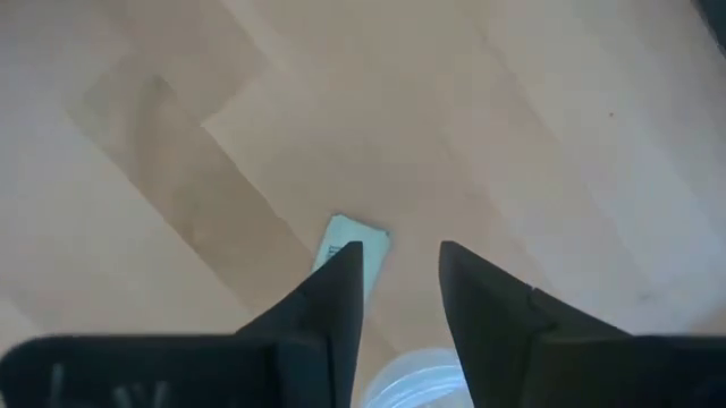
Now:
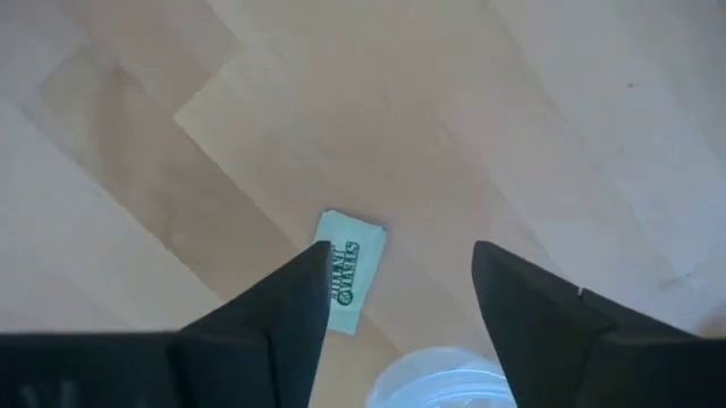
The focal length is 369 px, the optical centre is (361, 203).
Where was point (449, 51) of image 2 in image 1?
[450, 77]
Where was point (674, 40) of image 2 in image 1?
[646, 77]
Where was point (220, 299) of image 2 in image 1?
[233, 294]
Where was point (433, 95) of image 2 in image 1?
[435, 115]
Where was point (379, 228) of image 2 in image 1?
[383, 232]
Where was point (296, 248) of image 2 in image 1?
[306, 249]
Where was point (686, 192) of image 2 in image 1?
[660, 211]
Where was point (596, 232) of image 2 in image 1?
[579, 245]
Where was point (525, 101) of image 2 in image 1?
[517, 124]
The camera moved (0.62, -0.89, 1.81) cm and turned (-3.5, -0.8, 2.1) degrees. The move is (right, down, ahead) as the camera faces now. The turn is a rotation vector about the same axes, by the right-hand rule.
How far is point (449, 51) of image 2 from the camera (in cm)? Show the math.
Match in image 1: (450, 77)
Lens distortion: small
Corrected for the turn = (450, 77) rotated by (3.5, 0.8, -2.1) degrees = (452, 47)
Disparity in y = 47 - 51 = -4 px, too small to triangulate
Depth ~ 16.9 cm
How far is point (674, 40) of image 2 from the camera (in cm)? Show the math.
Match in image 1: (646, 77)
Lens distortion: small
Corrected for the turn = (646, 77) rotated by (3.5, 0.8, -2.1) degrees = (656, 39)
Disparity in x = 656 - 674 = -18 px
Pixels from centre = 656 - 361 = 295 px
Depth = (focal length * move right - pixels from centre * move ahead) / disparity = (369 * 0.62 - 295 * 1.81) / (-18) = (228.78 - 533.95) / (-18) = -305.17 / (-18) = 17.0 cm
